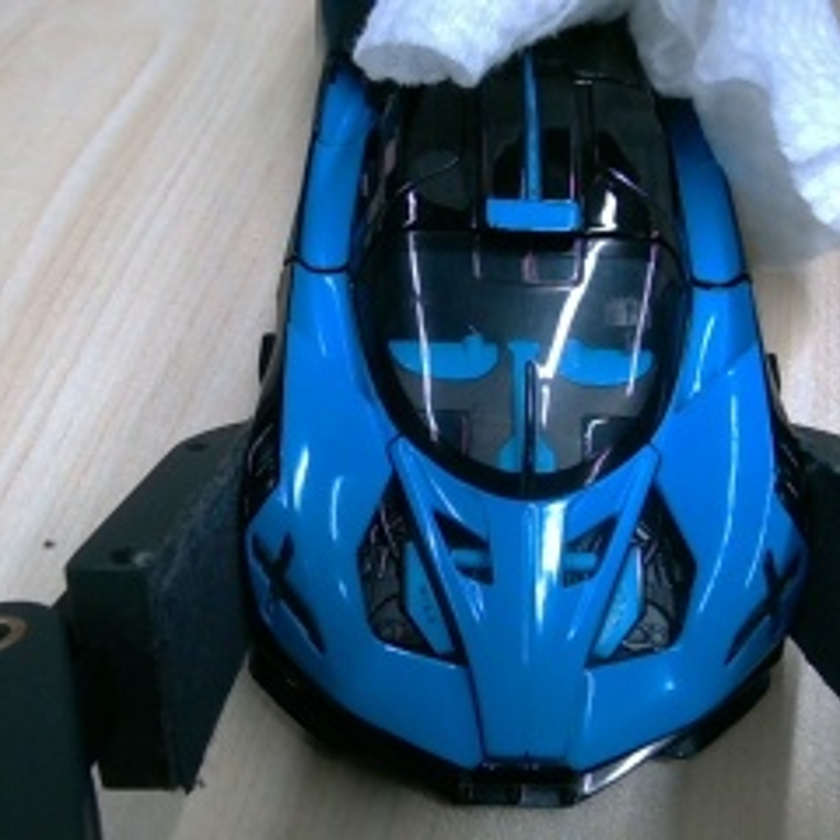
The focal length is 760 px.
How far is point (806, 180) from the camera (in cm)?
10.3
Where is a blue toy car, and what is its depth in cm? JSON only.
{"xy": [523, 540], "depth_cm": 7.5}
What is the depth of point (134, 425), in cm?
11.8
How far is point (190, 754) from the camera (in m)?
0.069
